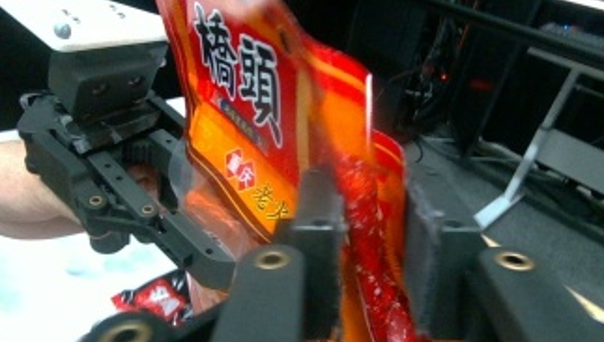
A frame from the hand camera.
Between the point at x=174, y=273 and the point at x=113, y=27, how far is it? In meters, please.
0.267 meters
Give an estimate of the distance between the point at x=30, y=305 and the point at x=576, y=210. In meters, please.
2.039 meters
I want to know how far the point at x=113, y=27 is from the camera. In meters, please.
0.195 meters
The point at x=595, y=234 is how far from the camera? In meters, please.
1.654 meters
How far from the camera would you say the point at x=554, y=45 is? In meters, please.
0.935 meters
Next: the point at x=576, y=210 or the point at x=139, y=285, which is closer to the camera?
The point at x=139, y=285
